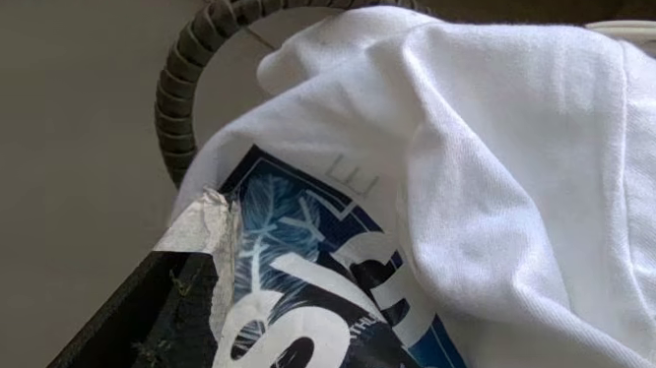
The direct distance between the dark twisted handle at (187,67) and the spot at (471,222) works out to 11.7 cm.
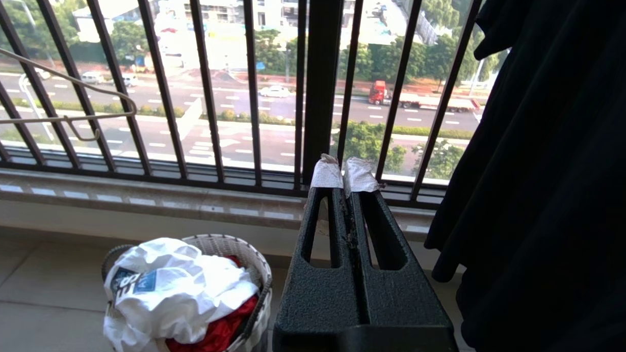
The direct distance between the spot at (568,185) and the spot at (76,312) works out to 135.8 cm.
